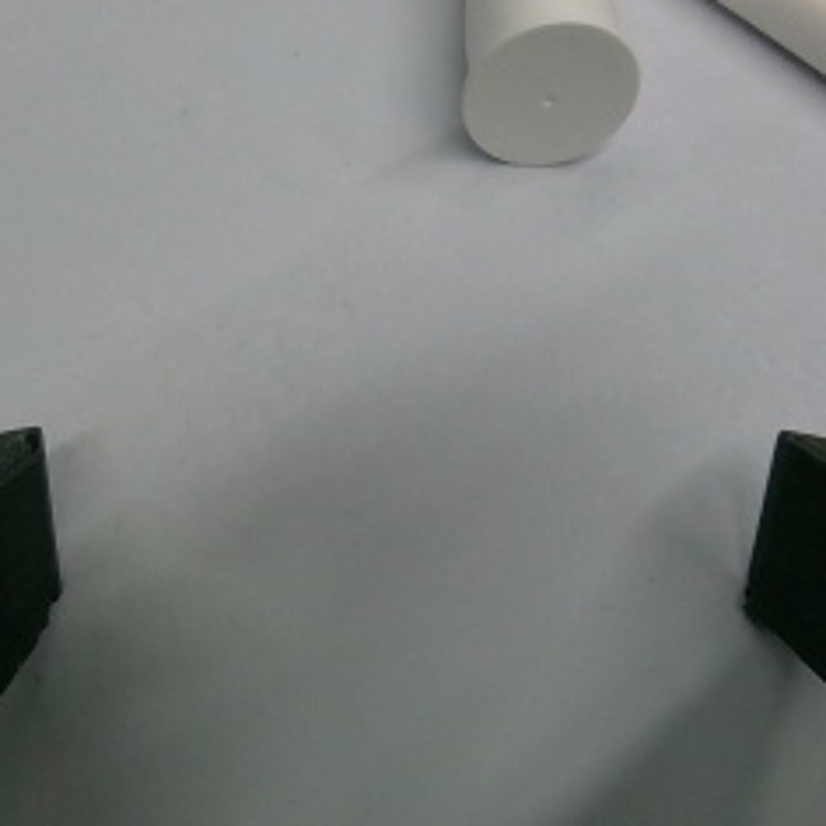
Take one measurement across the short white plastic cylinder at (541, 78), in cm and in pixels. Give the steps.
True size ~ 2.6 cm
Opposite edges: (467, 78), (638, 78)
Size in the image = 638 - 467 = 171 px
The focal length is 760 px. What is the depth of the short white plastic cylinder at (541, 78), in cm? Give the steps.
Distance = focal length * true size / size in the image = 760 * 2.6 / 171 = 11.6 cm
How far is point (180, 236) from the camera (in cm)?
12.4
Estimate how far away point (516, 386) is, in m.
0.110
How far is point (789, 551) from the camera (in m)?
0.078
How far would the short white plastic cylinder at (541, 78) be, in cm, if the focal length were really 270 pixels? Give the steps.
Distance = focal length * true size / size in the image = 270 * 2.6 / 171 = 4.1 cm
